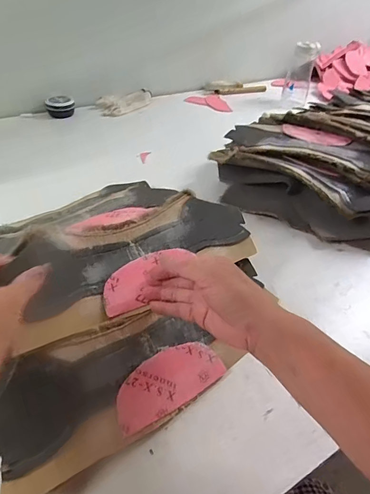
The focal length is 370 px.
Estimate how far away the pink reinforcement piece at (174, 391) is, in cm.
39.8
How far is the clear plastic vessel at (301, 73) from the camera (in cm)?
110.4
